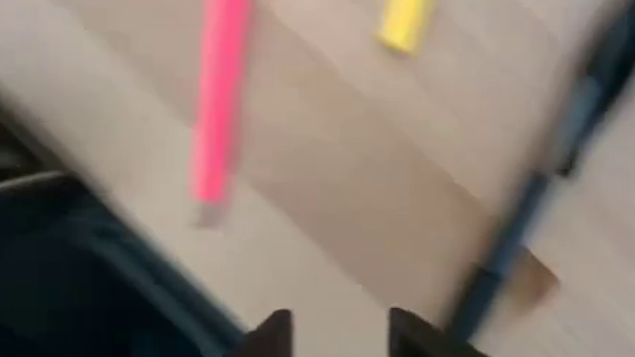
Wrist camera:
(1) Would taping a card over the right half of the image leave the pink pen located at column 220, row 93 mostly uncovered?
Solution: Yes.
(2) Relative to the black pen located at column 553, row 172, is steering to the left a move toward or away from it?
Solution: Away from.
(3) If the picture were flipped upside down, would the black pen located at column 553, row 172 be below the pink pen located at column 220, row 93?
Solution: No.
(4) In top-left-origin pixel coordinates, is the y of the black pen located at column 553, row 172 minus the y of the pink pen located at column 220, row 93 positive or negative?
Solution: Positive.
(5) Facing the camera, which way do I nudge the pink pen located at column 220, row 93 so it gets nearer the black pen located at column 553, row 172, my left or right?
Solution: Left.
